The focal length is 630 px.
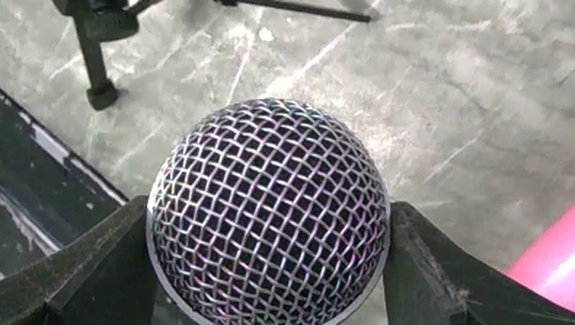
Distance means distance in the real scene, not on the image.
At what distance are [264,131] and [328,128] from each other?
0.013m

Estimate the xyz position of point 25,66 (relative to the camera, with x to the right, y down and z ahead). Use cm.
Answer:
(-16.8, -6.2, 40.5)

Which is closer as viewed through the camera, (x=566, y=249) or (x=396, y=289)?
(x=396, y=289)

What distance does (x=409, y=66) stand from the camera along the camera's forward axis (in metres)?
0.283

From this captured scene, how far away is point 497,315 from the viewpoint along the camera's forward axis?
0.080m

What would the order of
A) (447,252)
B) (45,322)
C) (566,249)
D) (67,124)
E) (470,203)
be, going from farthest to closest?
1. (67,124)
2. (470,203)
3. (566,249)
4. (447,252)
5. (45,322)

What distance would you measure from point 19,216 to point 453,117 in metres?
0.302

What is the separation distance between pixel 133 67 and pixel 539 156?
0.224m

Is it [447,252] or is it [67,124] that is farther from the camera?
[67,124]

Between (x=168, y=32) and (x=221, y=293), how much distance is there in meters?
0.251

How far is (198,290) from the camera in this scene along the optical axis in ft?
0.394

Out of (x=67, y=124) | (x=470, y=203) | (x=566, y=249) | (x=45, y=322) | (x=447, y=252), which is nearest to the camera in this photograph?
(x=45, y=322)

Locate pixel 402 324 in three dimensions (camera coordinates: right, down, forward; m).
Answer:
(0.022, 0.031, 0.121)

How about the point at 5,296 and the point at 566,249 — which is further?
the point at 566,249

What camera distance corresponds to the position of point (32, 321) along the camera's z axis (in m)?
0.079

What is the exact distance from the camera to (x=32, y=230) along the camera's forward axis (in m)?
0.427

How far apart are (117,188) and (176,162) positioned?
0.900ft

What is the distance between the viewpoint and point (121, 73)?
1.203 feet

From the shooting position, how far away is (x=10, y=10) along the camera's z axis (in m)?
0.401

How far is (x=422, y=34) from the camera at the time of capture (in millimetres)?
277

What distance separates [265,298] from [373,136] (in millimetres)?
191

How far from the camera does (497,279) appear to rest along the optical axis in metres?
0.095

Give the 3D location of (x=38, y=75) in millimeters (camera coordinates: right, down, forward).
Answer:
(-158, -56, 401)
